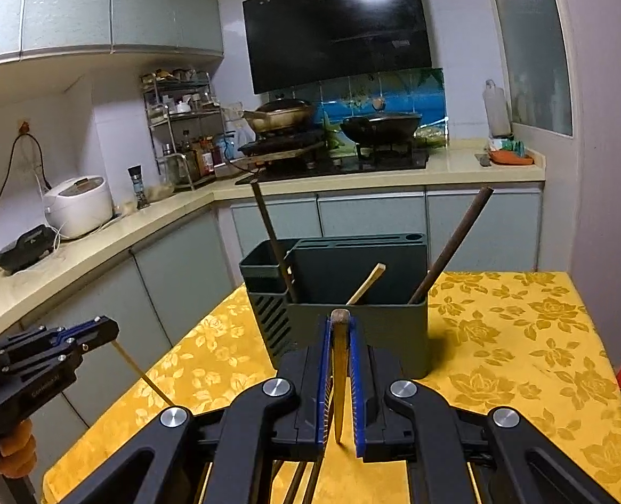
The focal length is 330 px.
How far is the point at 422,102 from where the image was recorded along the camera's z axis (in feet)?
4.35

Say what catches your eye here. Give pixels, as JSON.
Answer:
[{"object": "brown wooden chopstick", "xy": [339, 375]}]

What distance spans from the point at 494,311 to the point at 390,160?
85.4cm

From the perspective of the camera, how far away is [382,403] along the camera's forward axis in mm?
73

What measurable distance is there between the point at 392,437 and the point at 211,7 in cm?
199.4

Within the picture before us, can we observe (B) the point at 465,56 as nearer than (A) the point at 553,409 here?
No

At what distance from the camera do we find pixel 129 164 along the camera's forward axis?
1275 mm

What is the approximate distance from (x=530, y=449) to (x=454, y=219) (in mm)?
1014

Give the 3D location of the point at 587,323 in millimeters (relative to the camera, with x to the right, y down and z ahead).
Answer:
(404, 110, 348)

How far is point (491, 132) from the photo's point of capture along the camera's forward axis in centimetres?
118.7

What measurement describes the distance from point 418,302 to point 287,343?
172 millimetres

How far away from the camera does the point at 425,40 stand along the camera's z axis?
3.606 ft

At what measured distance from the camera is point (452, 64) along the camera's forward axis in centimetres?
119.9

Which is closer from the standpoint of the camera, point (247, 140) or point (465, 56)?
point (465, 56)

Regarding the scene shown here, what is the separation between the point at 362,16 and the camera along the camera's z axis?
113.8cm

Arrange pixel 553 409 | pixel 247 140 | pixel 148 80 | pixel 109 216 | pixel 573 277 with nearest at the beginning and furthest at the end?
pixel 553 409
pixel 573 277
pixel 109 216
pixel 148 80
pixel 247 140

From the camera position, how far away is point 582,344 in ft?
1.05

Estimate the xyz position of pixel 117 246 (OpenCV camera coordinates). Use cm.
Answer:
(-57.1, -1.4, 85.0)
